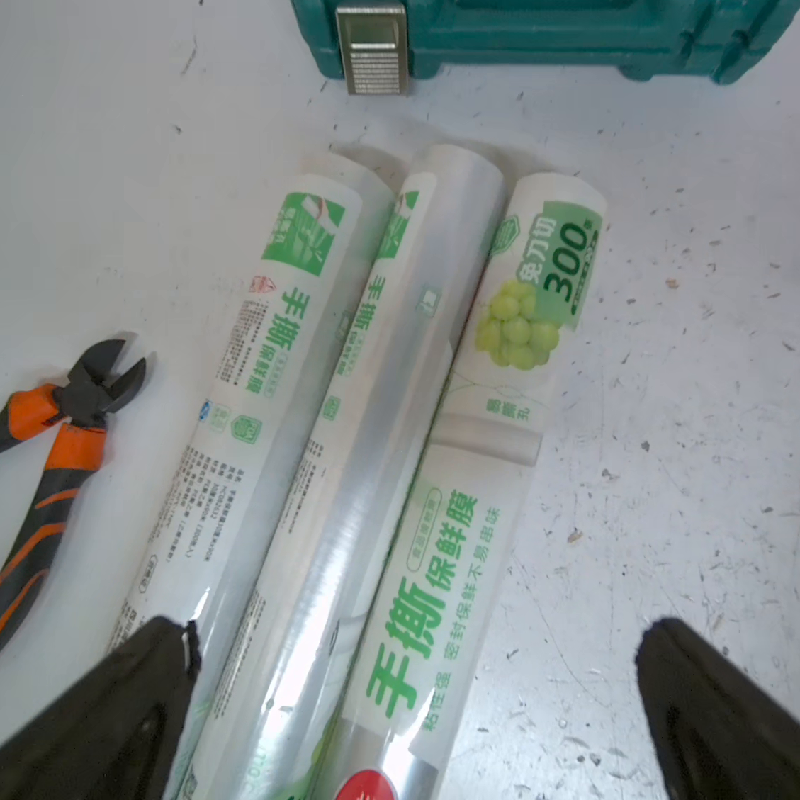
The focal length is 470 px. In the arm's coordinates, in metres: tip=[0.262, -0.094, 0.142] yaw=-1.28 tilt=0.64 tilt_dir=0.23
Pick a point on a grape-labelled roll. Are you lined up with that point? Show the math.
Grape-labelled roll: at (480, 465)
Where the gripper would land if it went straight down: (407, 552)
Gap right in the image: about 0.029 m
Gap up in the image: about 0.032 m
Image right, in the arm's axes = (cos(yaw), sin(yaw)) = (cos(-1.28), sin(-1.28)) = (0.287, -0.958)
Image up, in the arm's axes = (-sin(yaw), cos(yaw)) = (0.958, 0.287)
Move = gap right * image right + gap up * image up = 0.029 * (0.287, -0.958) + 0.032 * (0.958, 0.287) = (0.039, -0.019) m
Target = tip + move = (0.262, -0.094) + (0.039, -0.019) = (0.301, -0.113) m
Distance to move = sqrt(0.039^2 + (-0.019)^2) = 0.043 m
Lined up (within 0.02 m)? 0.043 >= 0.02, so no
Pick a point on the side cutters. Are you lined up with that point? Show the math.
Side cutters: at (82, 401)
Where the gripper would land if it went straight down: (407, 552)
Gap right in the image: about -0.151 m
Gap up in the image: about 0.060 m
Image right, in the arm's axes = (cos(yaw), sin(yaw)) = (cos(-1.28), sin(-1.28)) = (0.287, -0.958)
Image up, in the arm's axes = (-sin(yaw), cos(yaw)) = (0.958, 0.287)
Move = gap right * image right + gap up * image up = -0.151 * (0.287, -0.958) + 0.060 * (0.958, 0.287) = (0.014, 0.162) m
Target = tip + move = (0.262, -0.094) + (0.014, 0.162) = (0.276, 0.068) m
Distance to move = sqrt(0.014^2 + 0.162^2) = 0.163 m
Lined up (within 0.02 m)? 0.163 >= 0.02, so no
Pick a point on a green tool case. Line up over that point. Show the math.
Green tool case: at (548, 15)
Where the gripper would land if it went straight down: (407, 552)
Gap right in the image: about 0.068 m
Gap up in the image: about 0.229 m
Image right, in the arm's axes = (cos(yaw), sin(yaw)) = (cos(-1.28), sin(-1.28)) = (0.287, -0.958)
Image up, in the arm's axes = (-sin(yaw), cos(yaw)) = (0.958, 0.287)
Move = gap right * image right + gap up * image up = 0.068 * (0.287, -0.958) + 0.229 * (0.958, 0.287) = (0.239, 0.001) m
Target = tip + move = (0.262, -0.094) + (0.239, 0.001) = (0.501, -0.093) m
Distance to move = sqrt(0.239^2 + 0.001^2) = 0.239 m
Lined up to begin with (within 0.02 m)? 0.239 >= 0.02, so no
